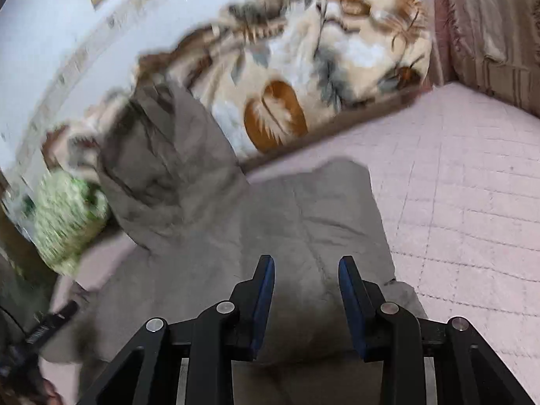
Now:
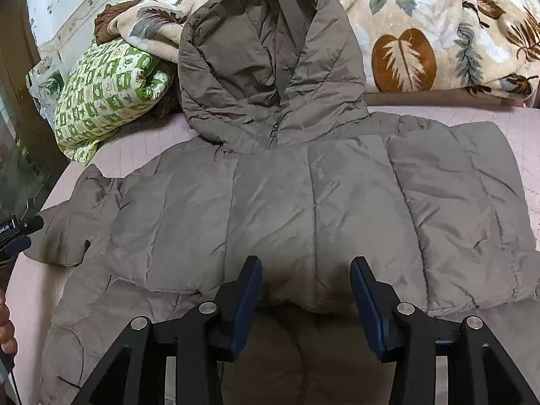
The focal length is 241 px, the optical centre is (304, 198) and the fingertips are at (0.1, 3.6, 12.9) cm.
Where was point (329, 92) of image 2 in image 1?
[205, 184]
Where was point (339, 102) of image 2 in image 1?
[214, 190]
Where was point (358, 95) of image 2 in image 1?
[231, 176]
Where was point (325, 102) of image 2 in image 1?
[204, 194]
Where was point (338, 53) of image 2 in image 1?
[203, 147]
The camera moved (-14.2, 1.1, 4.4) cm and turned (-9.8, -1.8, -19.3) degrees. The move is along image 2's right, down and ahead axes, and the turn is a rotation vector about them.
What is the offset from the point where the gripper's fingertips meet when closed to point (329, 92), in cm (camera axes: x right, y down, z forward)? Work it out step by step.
In image 1: (205, 184)
Lens distortion: too large to triangulate
Estimated depth ≈ 28.1 cm
Right of the camera ≈ 3.0 cm
Down from the camera ≈ -13.4 cm
Offset = (right, down, depth) - fingertips = (3.0, -13.4, 28.1) - (0.1, 3.6, 12.9) = (2.9, -17.0, 15.2) cm
If I closed now, would that point be between the fingertips? no
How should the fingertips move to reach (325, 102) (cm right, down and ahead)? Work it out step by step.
In image 1: (204, 194)
Lens distortion: too large to triangulate
Estimated depth ≈ 28.1 cm
Right of the camera ≈ 2.6 cm
Down from the camera ≈ -12.0 cm
Offset = (right, down, depth) - fingertips = (2.6, -12.0, 28.1) - (0.1, 3.6, 12.9) = (2.5, -15.6, 15.2) cm
If I closed now, would that point be between the fingertips? no
